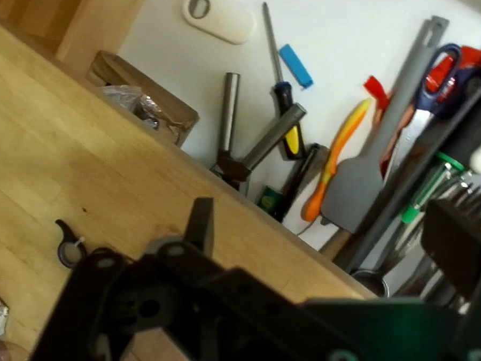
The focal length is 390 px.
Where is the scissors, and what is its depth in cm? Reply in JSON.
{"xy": [426, 111], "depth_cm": 44.2}
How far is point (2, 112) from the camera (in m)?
0.38
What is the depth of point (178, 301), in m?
0.12
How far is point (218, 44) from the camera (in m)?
0.51
